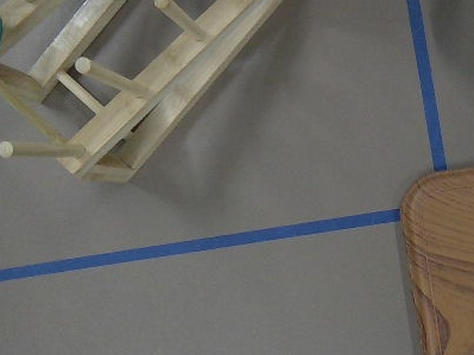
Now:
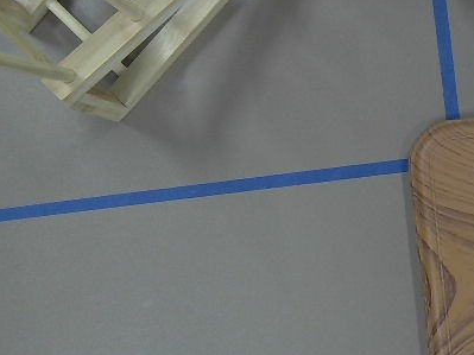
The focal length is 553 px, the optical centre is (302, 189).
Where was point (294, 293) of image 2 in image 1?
[296, 340]
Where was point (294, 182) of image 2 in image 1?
[292, 234]
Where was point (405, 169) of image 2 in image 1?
[397, 218]
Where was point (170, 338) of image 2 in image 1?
out of view
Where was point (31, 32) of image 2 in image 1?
[43, 102]
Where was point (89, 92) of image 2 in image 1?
[98, 163]
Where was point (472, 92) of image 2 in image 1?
[457, 144]
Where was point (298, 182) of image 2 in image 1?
[297, 234]
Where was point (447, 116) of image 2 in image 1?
[435, 168]
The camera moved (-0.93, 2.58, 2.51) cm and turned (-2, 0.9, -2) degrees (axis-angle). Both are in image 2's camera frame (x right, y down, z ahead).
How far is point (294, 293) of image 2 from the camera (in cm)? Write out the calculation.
Match in image 1: (296, 340)
Lens distortion: small
Corrected for the turn = (296, 340) rotated by (2, -0.9, 2) degrees = (283, 319)
Parallax in y = 319 - 293 = 26 px
Pixels from centre = 319 - 189 = 130 px
Depth = (focal length · move down - pixels from centre · move ahead) / parallax = (553 · 2.58 - 130 · 2.51) / 26 = (1426.74 - 326.3) / 26 = 1100.44 / 26 = 42.3 cm
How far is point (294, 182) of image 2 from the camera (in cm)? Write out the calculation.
Match in image 1: (292, 234)
Lens distortion: small
Corrected for the turn = (292, 234) rotated by (2, -0.9, 2) degrees = (282, 214)
Parallax in y = 214 - 182 = 32 px
Pixels from centre = 214 - 189 = 25 px
Depth = (focal length · move down - pixels from centre · move ahead) / parallax = (553 · 2.58 - 25 · 2.51) / 32 = (1426.74 - 62.75) / 32 = 1363.99 / 32 = 42.6 cm
